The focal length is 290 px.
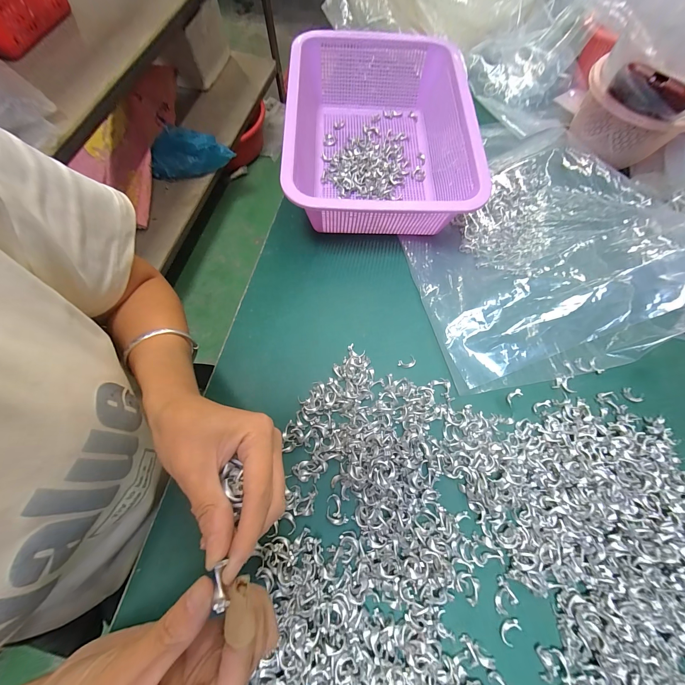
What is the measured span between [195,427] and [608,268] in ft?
1.18

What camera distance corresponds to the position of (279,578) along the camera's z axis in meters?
0.24

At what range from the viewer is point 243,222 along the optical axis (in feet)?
4.05

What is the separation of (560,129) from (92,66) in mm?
1046

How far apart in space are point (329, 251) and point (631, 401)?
37.4 cm

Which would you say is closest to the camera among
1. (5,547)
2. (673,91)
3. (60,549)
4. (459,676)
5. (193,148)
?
(5,547)

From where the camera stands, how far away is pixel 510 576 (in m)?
0.25

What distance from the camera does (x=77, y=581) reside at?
0.833 feet

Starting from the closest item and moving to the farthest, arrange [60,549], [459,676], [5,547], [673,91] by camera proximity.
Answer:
[5,547] → [60,549] → [459,676] → [673,91]

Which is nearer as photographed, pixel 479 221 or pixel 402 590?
pixel 402 590

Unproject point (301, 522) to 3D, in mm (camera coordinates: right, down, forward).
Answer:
(-38, 164, 262)

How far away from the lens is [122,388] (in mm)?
224

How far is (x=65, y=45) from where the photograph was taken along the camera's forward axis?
2.350ft

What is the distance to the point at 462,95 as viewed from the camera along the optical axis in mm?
357

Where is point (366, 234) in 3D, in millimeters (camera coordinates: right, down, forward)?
(30, -138, 367)

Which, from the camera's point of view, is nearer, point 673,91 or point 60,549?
point 60,549

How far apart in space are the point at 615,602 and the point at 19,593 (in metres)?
0.42

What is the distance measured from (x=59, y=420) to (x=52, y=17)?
3.777ft

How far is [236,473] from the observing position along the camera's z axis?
0.574 feet

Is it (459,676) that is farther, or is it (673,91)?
(673,91)

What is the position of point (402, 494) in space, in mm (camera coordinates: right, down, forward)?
(56, 141, 265)

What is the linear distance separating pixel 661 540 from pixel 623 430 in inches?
3.66

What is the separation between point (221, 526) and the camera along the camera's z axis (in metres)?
0.15
